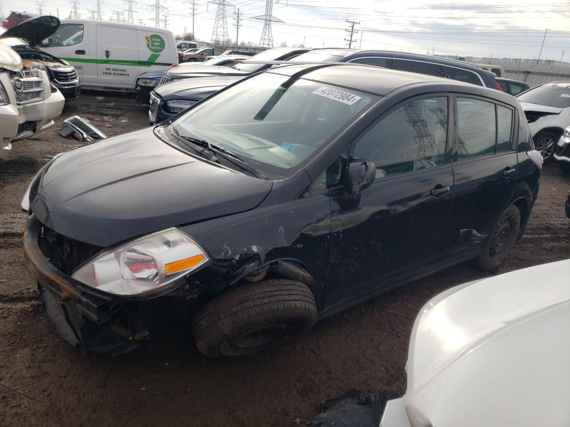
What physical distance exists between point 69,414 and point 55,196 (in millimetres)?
1088

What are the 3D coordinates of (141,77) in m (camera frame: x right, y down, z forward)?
(-3.22, -3.05, 9.79)

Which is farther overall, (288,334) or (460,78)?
(460,78)

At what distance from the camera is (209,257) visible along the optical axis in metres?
2.04

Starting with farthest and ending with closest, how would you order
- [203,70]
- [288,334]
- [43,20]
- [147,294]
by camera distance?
1. [203,70]
2. [43,20]
3. [288,334]
4. [147,294]

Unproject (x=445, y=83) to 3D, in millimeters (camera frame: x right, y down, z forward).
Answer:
(1145, -931, 3121)

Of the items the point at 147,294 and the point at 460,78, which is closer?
the point at 147,294

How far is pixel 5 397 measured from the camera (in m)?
2.13

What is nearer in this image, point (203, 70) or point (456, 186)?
point (456, 186)

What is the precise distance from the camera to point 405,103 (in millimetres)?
2809

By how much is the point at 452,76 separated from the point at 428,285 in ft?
16.5

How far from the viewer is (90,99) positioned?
1141 cm

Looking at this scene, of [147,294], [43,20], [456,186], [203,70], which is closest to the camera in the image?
[147,294]

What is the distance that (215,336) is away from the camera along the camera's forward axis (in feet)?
7.07

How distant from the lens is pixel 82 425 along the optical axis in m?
2.04

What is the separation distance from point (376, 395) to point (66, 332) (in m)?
1.61

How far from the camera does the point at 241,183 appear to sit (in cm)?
232

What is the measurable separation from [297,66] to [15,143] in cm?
529

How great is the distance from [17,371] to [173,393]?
2.72 ft

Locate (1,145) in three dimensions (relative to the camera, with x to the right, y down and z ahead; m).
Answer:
(-2.98, -0.72, 4.58)

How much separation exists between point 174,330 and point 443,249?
80.5 inches

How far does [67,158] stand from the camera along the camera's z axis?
2801 mm

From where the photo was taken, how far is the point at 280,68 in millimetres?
3602
